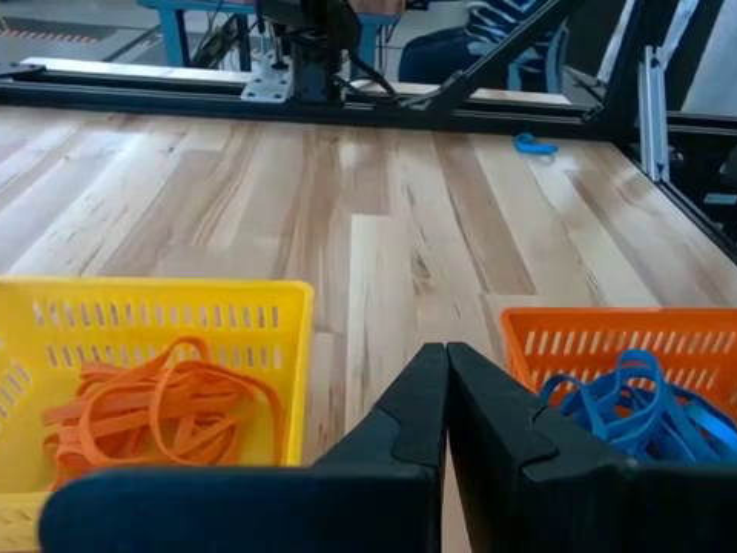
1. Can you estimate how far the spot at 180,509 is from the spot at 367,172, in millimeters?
464
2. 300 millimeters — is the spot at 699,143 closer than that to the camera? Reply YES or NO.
NO
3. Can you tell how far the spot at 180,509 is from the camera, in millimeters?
36
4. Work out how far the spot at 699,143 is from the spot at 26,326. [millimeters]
686
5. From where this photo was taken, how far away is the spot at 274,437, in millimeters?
239
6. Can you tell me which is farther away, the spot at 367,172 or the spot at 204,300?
spot at 367,172
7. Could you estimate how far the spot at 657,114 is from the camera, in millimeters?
518
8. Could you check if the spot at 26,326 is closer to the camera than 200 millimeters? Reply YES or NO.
NO
